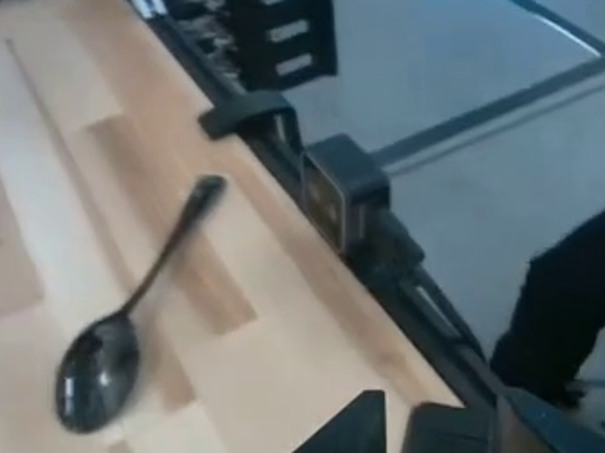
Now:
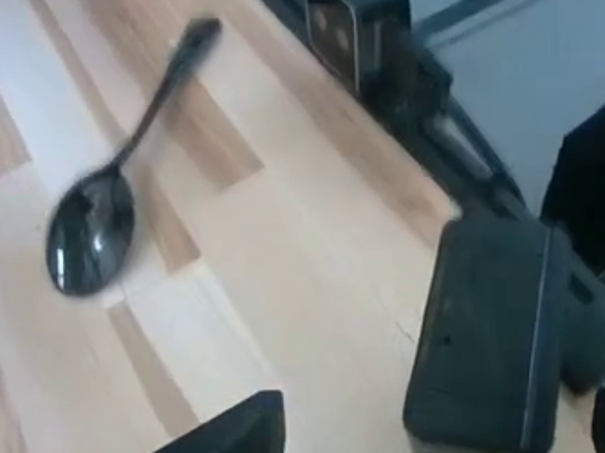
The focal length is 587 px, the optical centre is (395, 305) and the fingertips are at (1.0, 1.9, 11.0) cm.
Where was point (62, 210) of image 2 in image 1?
[73, 349]
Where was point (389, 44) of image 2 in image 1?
[371, 221]
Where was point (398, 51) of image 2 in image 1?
[378, 227]
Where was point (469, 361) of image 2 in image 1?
out of view
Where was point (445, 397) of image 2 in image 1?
out of view
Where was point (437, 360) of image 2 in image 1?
out of view
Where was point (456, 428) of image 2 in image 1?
out of view
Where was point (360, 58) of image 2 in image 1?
[346, 230]
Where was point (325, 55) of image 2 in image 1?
[317, 220]
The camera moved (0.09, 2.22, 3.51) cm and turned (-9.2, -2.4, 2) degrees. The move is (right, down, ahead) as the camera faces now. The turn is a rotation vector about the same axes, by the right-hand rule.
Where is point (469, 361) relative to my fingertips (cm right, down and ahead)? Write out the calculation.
Match in image 1: out of view, so can't triangulate
Estimated depth ≈ 12.1 cm
Right of the camera = (x − centre x) × depth / focal length = (469 − 395) × 12.1 / 587 = 1.5 cm
Down from the camera = (y − centre y) × depth / focal length = (361 − 305) × 12.1 / 587 = 1.2 cm
Offset = (right, down, depth) − fingertips = (1.5, 1.2, 12.1) − (1.0, 1.9, 11.0) = (0.5, -0.7, 1.1) cm
Between the fingers? maybe
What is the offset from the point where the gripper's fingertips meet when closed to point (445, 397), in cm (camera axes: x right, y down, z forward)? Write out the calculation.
Match in image 1: out of view, so can't triangulate
Estimated depth ≈ 11.8 cm
Right of the camera = (x − centre x) × depth / focal length = (445 − 395) × 11.8 / 587 = 1.0 cm
Down from the camera = (y − centre y) × depth / focal length = (397 − 305) × 11.8 / 587 = 1.8 cm
Offset = (right, down, depth) − fingertips = (1.0, 1.8, 11.8) − (1.0, 1.9, 11.0) = (0.0, -0.1, 0.8) cm
Between the fingers? maybe
